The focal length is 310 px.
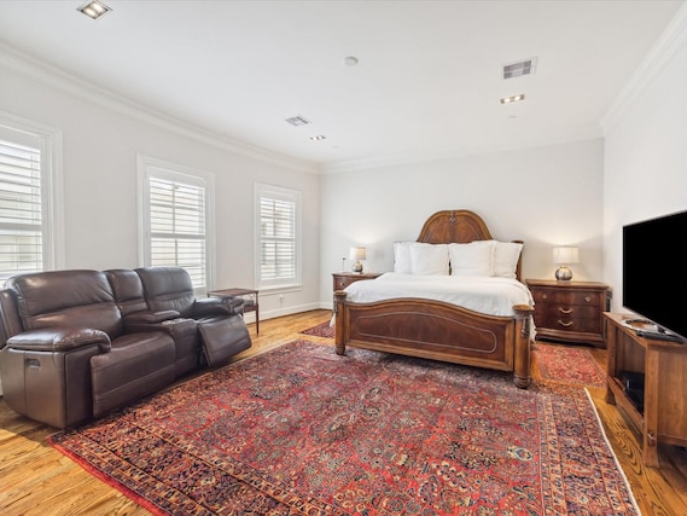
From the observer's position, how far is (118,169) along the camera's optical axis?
3.48 metres

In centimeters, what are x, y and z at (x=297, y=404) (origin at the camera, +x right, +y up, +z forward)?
(-34, -111, 240)

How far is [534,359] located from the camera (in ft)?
11.0

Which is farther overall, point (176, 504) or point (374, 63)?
point (374, 63)

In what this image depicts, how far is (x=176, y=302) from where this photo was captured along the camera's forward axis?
3456mm

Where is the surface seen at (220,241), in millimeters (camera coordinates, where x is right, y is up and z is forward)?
(-1775, 243, 4610)

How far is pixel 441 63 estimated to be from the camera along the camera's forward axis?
107 inches

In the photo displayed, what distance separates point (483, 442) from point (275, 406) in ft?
4.72

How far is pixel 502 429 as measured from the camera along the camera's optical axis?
2026 millimetres

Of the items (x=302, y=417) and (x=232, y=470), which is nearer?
(x=232, y=470)

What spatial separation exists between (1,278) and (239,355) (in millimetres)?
2088

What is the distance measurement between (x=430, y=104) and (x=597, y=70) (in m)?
1.51

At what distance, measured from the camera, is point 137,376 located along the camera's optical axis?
7.86ft

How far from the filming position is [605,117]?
148 inches

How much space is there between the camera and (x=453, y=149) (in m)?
5.02

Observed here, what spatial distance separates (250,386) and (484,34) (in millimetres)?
3363

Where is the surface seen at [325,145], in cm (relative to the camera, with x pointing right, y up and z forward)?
(-28, 179, 505)

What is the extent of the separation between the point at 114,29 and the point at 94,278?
2.01 meters

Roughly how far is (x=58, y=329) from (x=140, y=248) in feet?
4.96

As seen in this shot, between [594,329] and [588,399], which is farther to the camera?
[594,329]

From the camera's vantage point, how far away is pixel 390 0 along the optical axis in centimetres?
203

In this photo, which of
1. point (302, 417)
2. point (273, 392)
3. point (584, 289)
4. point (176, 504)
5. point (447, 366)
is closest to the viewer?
point (176, 504)

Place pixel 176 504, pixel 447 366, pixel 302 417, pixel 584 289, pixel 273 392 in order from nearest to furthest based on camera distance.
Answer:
pixel 176 504 → pixel 302 417 → pixel 273 392 → pixel 447 366 → pixel 584 289
